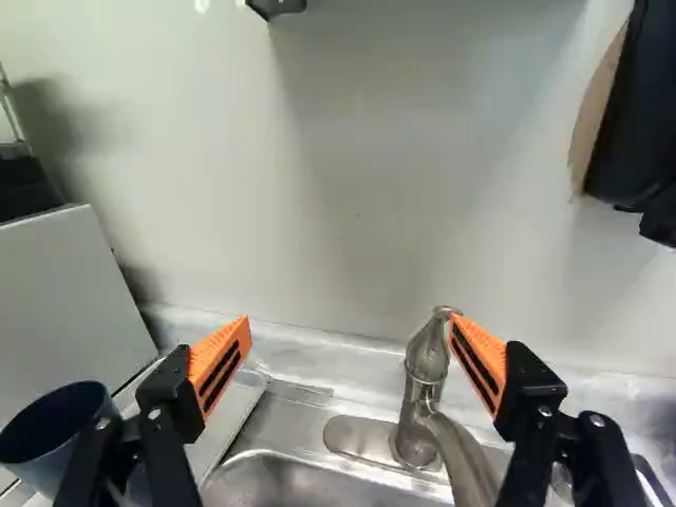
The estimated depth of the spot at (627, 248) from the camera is 28 centimetres.
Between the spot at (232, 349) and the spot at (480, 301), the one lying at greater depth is the spot at (480, 301).
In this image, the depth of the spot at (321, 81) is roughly 29 centimetres.
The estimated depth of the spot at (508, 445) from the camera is 35 centimetres.
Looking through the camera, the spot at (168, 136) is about 36 centimetres away.
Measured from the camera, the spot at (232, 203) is 38 centimetres away.
